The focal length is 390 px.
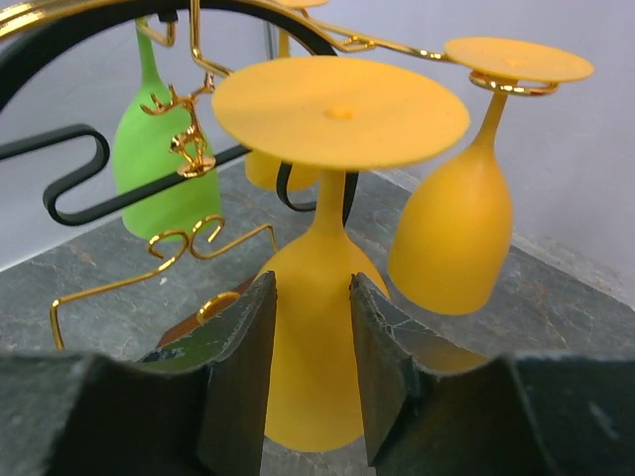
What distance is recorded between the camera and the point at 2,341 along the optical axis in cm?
37.5

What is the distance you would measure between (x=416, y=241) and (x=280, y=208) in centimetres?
28.4

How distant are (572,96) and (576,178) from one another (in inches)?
3.07

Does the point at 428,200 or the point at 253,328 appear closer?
the point at 253,328

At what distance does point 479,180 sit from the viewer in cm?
23.7

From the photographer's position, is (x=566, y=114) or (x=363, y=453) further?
(x=566, y=114)

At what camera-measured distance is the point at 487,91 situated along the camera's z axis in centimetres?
40.5

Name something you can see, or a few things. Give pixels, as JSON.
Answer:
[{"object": "upside-down orange wine glass", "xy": [317, 357]}]

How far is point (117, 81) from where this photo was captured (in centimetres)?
50.7

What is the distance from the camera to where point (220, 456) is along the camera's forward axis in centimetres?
7.0

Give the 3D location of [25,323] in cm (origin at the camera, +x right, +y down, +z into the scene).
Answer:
(-29.7, 8.6, 39.0)

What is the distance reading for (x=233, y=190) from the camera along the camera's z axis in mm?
553

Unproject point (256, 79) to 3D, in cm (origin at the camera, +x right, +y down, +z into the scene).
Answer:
(-1.9, -5.1, 12.4)

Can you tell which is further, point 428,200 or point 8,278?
point 8,278

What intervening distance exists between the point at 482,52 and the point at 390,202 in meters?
0.31

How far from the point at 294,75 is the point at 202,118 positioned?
534 millimetres

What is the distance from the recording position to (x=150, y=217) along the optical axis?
0.948ft

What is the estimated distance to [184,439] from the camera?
5.4cm
